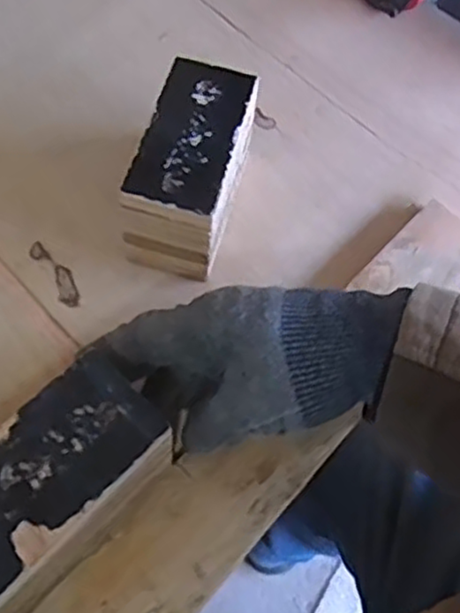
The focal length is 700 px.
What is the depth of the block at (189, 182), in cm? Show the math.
Opposite edges: (213, 65), (155, 269)
Actual span ≈ 14.6 cm
Apparent span = sqrt((213 - 155)^2 + (269 - 65)^2) = 212 px
Depth = focal length * actual span / apparent span = 700 * 14.6 / 212 = 48.2 cm
